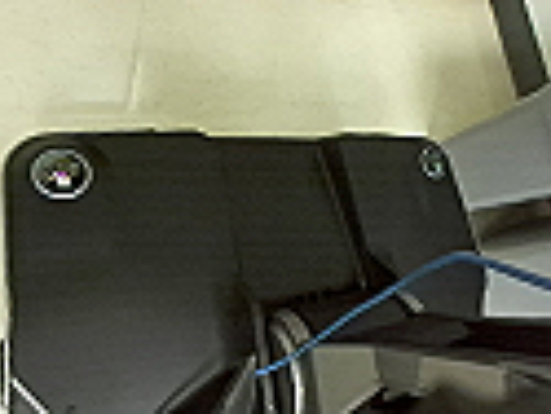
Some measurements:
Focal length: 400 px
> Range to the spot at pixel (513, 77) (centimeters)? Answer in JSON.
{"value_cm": 130.1}
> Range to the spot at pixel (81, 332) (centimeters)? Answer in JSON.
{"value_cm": 42.3}
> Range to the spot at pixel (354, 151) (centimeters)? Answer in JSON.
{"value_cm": 61.1}
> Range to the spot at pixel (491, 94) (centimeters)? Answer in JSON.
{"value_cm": 124.7}
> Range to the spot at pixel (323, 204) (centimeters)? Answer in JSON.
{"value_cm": 60.1}
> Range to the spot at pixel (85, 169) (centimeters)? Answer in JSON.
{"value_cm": 45.1}
